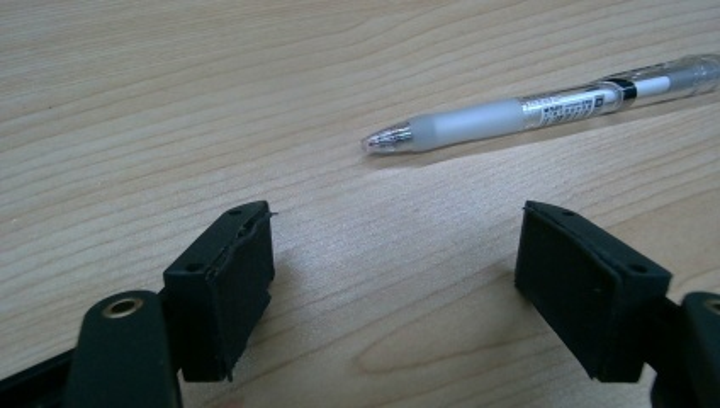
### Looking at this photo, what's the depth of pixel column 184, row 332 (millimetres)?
66

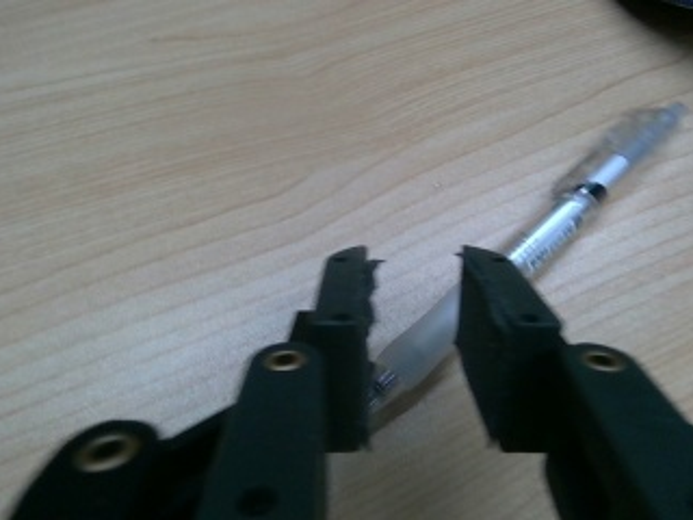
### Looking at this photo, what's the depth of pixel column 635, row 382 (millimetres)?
62

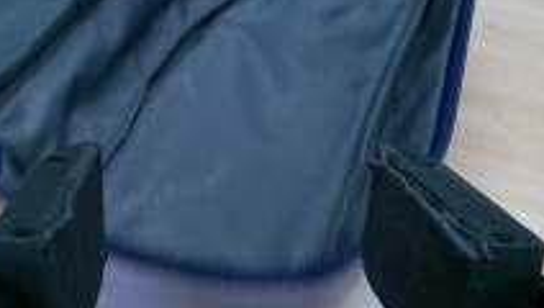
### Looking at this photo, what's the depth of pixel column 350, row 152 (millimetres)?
210

